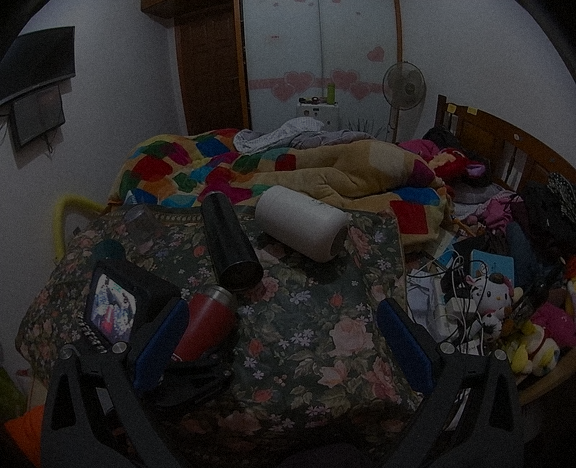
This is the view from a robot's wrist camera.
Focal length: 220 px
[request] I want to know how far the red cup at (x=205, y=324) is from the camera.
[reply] 211 millimetres from the camera.
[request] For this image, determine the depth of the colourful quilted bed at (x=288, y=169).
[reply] Depth: 770 millimetres.
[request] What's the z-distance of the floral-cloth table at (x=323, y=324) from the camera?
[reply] 260 millimetres or so.
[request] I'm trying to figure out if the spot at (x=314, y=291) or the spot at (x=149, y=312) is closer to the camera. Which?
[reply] It's the spot at (x=149, y=312).
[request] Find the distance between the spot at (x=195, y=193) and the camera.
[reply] It's about 743 millimetres away.
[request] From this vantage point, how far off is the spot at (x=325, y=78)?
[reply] Close to 1627 millimetres.
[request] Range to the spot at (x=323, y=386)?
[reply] I'd say 202 millimetres.
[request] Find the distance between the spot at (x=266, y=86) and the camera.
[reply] Somewhere near 1713 millimetres.
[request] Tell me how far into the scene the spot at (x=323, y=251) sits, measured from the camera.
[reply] The depth is 296 millimetres.
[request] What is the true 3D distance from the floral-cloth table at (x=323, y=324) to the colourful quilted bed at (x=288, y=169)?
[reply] Straight line: 620 millimetres.
